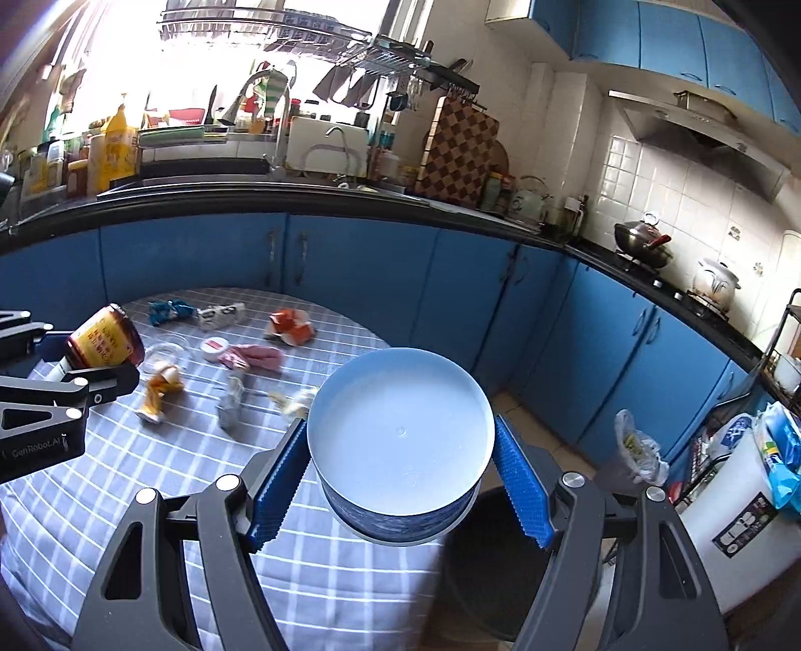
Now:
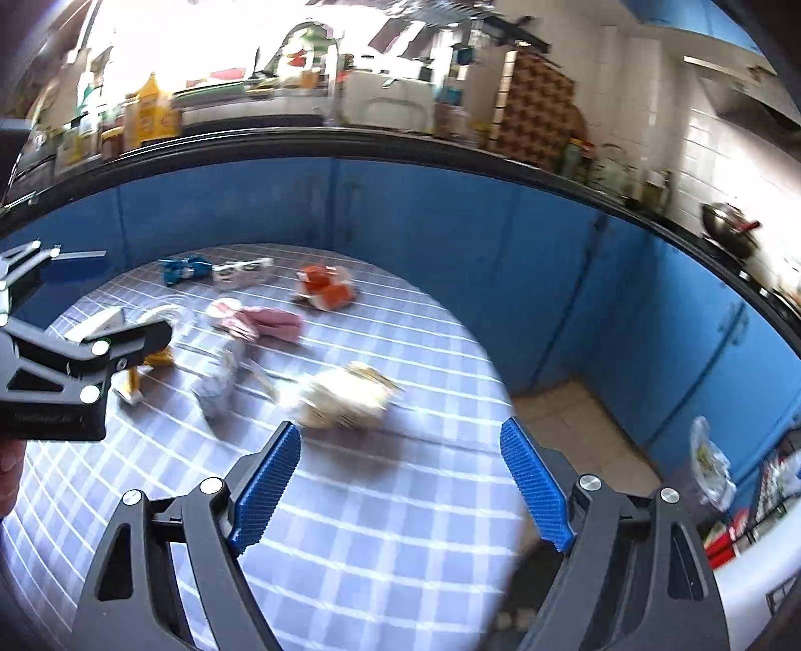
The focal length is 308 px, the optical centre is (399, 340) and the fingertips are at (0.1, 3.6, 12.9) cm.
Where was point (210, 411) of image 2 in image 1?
[227, 421]
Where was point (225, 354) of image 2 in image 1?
[234, 380]
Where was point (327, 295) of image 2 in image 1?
[294, 333]
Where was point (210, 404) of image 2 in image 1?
[229, 416]
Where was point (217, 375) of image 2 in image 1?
[231, 395]
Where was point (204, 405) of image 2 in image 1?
[223, 417]
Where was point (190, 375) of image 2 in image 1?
[200, 398]
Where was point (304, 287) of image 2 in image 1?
[274, 327]
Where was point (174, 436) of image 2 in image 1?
[200, 443]
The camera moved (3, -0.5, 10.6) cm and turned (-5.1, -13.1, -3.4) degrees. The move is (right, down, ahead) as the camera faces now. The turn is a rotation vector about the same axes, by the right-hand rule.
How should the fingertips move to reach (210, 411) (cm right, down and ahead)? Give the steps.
Same point in image 1: (227, 421)
Lens distortion: large, but it has little effect on this depth
Corrected for the turn = (227, 421) rotated by (5.1, 13.1, 3.4) degrees = (309, 379)
Disparity in x = 309 - 210 = 99 px
Pixels from centre = 309 - 399 = -90 px
Depth = (focal length * move right - pixels from centre * move ahead) / disparity = (308 * 3 - (-90) * 10.6) / 99 = (924 - (-954)) / 99 = 1878 / 99 = 19.0 cm
Right of the camera ~ -13.8 cm
Down from the camera ~ 5.2 cm
From the fingertips = (right, down, depth) - fingertips = (-13.8, 5.2, 19.0) - (0.1, 3.6, 12.9) = (-13.9, 1.6, 6.1) cm
Between the fingers? no
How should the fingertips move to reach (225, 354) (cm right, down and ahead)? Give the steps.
Same point in image 1: (234, 380)
Lens distortion: large, but it has little effect on this depth
Corrected for the turn = (234, 380) rotated by (5.1, 13.1, 3.4) degrees = (316, 343)
Disparity in x = 316 - 225 = 91 px
Pixels from centre = 316 - 399 = -83 px
Depth = (focal length * move right - pixels from centre * move ahead) / disparity = (308 * 3 - (-83) * 10.6) / 91 = (924 - (-879.8)) / 91 = 1803.8 / 91 = 19.8 cm
Right of the camera ~ -12.6 cm
Down from the camera ~ 1.0 cm
From the fingertips = (right, down, depth) - fingertips = (-12.6, 1.0, 19.8) - (0.1, 3.6, 12.9) = (-12.7, -2.6, 6.9) cm
Between the fingers? no
